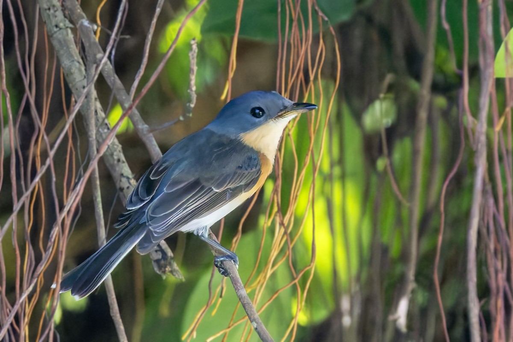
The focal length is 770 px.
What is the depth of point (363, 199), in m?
0.375
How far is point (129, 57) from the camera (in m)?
0.358
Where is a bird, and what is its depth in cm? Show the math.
Location: (195, 184)
Edges: (72, 293), (305, 102)
Size in the image = sqrt((305 - 72)**2 + (293 - 102)**2) = 301 px
Physical size ~ 13.0 cm
Distance = focal length * physical size / size in the image = 770 * 13.0 / 301 = 33.3 cm
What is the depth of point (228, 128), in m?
0.342
